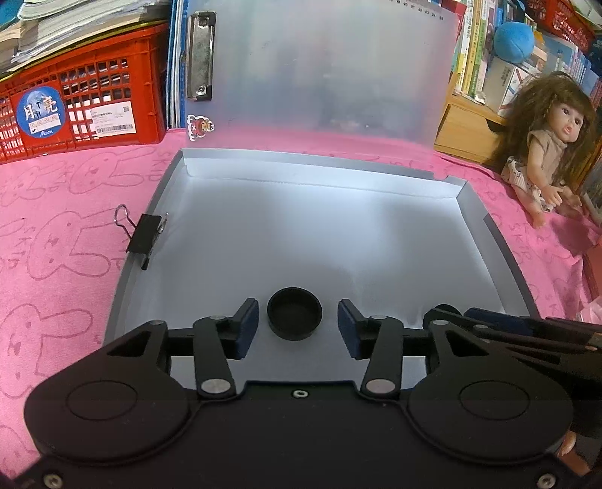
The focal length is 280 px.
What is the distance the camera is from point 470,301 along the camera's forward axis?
204 millimetres

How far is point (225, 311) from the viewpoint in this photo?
17.1cm

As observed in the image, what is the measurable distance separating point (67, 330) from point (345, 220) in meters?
0.241

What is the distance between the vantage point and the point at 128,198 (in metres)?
0.231

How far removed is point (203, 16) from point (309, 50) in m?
0.124

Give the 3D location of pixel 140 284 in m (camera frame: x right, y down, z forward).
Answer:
(-0.105, 0.031, 0.163)

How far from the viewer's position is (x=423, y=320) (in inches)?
7.27

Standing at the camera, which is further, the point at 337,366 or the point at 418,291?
the point at 418,291

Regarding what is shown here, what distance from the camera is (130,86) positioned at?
24.4 centimetres

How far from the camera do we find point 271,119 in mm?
311

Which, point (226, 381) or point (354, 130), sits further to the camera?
point (354, 130)

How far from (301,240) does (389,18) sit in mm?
280

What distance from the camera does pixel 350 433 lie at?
0.147 ft

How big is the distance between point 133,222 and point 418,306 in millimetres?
244

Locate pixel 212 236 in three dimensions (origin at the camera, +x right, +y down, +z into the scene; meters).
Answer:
(-0.067, -0.001, 0.207)

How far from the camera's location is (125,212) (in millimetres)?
218

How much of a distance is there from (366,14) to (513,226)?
32.2 cm

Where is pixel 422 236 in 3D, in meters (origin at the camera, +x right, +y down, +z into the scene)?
(0.114, 0.000, 0.243)

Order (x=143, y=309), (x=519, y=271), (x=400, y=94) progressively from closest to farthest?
(x=143, y=309)
(x=519, y=271)
(x=400, y=94)

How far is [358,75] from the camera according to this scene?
11.55 inches

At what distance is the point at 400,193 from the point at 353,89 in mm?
145

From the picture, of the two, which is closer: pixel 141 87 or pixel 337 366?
pixel 337 366

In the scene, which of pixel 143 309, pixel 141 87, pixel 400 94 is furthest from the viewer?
pixel 400 94
